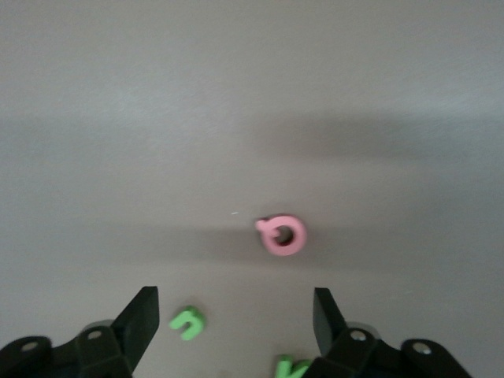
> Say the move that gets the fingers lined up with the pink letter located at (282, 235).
3.2 centimetres right and 2.0 centimetres up
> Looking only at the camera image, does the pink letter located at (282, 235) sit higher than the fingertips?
yes
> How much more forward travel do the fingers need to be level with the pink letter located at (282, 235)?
8.3 centimetres
